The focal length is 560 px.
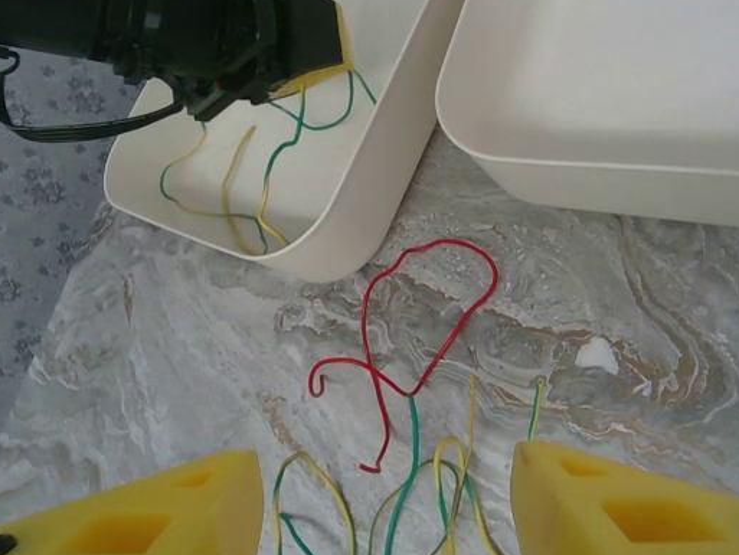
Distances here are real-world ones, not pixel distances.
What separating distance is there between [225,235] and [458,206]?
0.205 m

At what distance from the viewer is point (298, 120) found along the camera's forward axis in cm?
46.9

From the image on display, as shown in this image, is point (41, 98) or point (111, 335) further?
point (41, 98)

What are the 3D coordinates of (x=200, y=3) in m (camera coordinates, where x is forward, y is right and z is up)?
(0.257, -0.078, 0.127)

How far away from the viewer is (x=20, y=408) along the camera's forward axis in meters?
0.547

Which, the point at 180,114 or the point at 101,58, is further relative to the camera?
the point at 180,114

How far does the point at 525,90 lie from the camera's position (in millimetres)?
360

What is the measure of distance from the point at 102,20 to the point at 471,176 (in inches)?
8.99

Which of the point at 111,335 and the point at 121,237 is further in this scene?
the point at 121,237

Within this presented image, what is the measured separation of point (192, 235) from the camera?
1.402 ft

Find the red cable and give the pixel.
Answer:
(424, 325)

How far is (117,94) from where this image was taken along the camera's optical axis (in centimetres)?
67.1

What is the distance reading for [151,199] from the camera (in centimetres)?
47.4

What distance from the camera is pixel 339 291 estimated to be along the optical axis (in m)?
0.393

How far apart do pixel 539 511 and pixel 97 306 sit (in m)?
0.540

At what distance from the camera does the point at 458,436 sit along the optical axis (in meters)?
0.317

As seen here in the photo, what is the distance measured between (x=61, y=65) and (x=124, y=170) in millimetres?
252

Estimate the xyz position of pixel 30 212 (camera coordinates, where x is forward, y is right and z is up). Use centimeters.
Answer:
(61.1, -36.8, 7.1)
